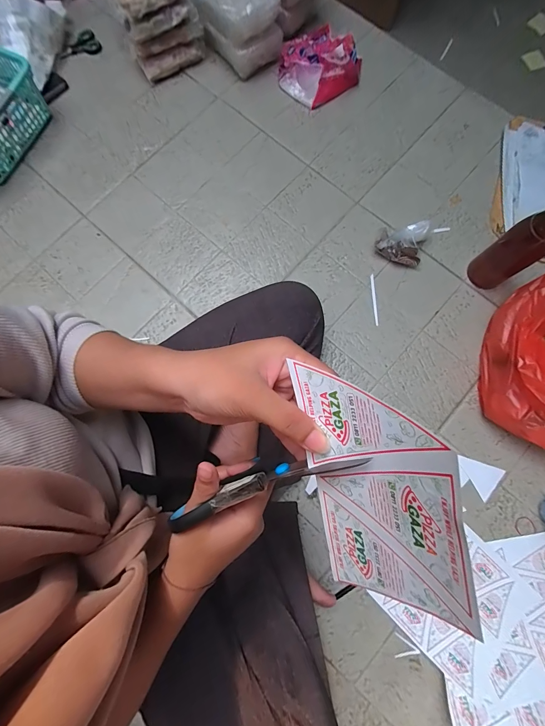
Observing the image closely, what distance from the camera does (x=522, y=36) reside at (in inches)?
39.88

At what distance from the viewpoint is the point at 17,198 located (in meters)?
0.667

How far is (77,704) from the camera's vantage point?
14.0 cm

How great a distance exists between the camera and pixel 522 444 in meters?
0.562

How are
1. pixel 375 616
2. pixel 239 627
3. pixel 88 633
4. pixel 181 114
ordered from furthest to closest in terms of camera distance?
pixel 181 114 → pixel 375 616 → pixel 239 627 → pixel 88 633

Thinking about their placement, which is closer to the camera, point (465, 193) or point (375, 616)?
point (375, 616)

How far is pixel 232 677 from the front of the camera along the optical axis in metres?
0.363

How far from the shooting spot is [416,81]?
712mm

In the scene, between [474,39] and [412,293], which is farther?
[474,39]

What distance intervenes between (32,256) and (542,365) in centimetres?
92.4

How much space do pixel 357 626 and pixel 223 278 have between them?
0.647 metres

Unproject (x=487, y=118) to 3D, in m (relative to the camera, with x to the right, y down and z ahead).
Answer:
(0.466, -0.528, 0.683)

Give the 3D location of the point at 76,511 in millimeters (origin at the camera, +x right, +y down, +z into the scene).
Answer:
(-123, 93, 200)

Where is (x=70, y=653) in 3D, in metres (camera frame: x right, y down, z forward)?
(-0.100, 0.144, 0.158)

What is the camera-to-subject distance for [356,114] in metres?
0.696

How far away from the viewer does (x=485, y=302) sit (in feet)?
2.013

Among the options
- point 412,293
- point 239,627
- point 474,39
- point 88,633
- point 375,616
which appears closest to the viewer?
point 88,633

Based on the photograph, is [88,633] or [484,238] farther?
[484,238]

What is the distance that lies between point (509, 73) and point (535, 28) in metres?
0.147

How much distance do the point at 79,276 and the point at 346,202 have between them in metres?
0.562

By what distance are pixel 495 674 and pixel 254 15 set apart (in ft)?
3.969

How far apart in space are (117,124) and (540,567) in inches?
46.58

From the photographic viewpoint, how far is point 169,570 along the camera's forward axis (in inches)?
9.92
